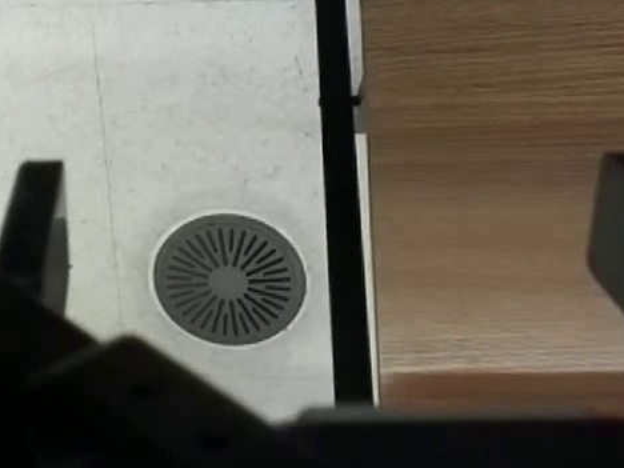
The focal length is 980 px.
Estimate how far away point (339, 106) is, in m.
0.96
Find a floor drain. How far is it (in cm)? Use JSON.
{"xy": [226, 270], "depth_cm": 159.3}
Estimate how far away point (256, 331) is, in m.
1.63
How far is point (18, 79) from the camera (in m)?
1.50
